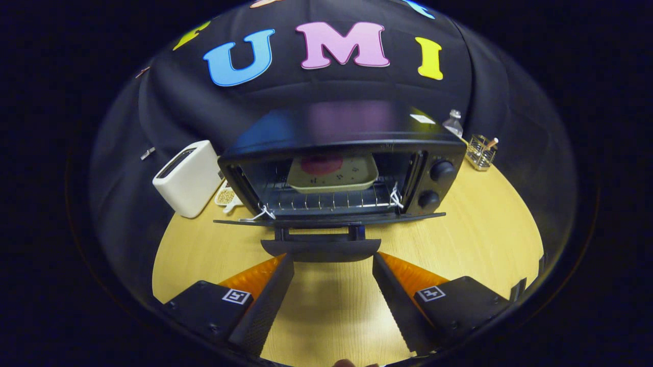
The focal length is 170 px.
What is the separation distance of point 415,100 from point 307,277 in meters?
0.862

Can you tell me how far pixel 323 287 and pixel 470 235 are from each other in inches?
11.55

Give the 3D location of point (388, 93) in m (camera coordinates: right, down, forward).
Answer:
(0.254, -0.488, 0.586)

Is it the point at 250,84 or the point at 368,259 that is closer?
the point at 368,259

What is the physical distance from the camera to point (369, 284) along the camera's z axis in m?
0.206

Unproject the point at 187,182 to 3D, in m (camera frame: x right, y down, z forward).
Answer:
(-0.352, -0.021, 0.296)

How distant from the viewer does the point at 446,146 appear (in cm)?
14.3

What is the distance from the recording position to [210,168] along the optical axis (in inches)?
14.89

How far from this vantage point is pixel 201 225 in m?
0.306

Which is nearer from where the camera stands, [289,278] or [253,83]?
[289,278]

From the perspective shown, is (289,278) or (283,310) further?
(283,310)

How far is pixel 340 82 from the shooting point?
55.0 centimetres

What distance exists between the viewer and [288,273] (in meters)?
0.123

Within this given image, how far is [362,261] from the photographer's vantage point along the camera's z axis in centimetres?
23.6

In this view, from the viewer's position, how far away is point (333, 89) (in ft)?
1.879

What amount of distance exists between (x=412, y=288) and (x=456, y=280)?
3.0 cm

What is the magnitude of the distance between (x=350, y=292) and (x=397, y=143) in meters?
0.231

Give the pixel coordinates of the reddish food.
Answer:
(321,164)

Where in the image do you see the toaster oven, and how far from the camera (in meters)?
(342, 168), 0.274 meters
